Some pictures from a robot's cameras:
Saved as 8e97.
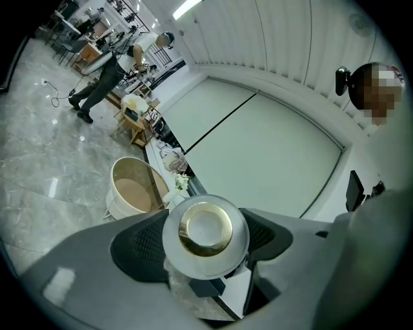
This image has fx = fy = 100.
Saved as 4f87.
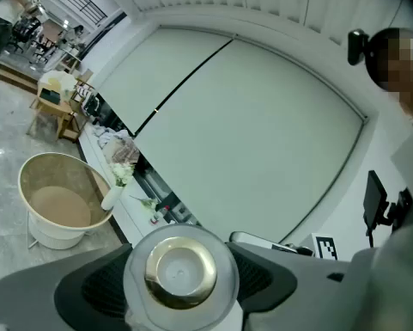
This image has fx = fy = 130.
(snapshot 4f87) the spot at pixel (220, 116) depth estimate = 1.23 metres
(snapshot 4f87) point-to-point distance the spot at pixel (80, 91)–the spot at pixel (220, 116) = 1.86 metres
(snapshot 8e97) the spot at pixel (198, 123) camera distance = 1.84 metres
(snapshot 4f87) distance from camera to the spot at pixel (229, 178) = 1.10 metres
